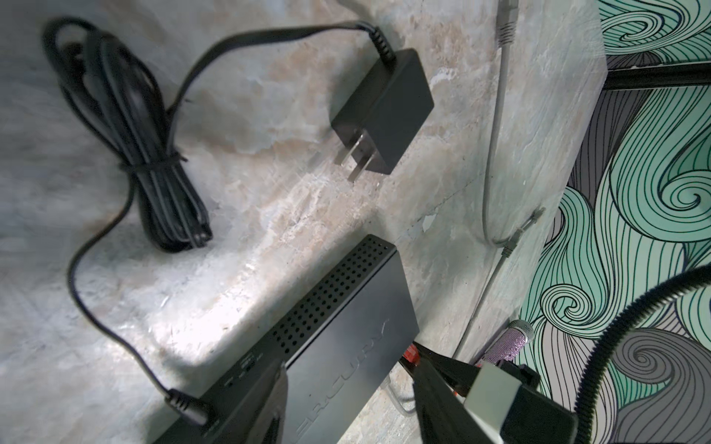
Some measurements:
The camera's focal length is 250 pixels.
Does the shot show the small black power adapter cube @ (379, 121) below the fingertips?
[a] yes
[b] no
[b]
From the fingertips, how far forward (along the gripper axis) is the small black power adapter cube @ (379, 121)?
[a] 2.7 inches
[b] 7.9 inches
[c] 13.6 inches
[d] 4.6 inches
[a]
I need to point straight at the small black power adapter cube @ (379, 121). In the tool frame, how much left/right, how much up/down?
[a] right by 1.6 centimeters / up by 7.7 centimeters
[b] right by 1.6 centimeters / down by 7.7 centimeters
[a]
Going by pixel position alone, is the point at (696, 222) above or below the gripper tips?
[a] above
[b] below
[a]
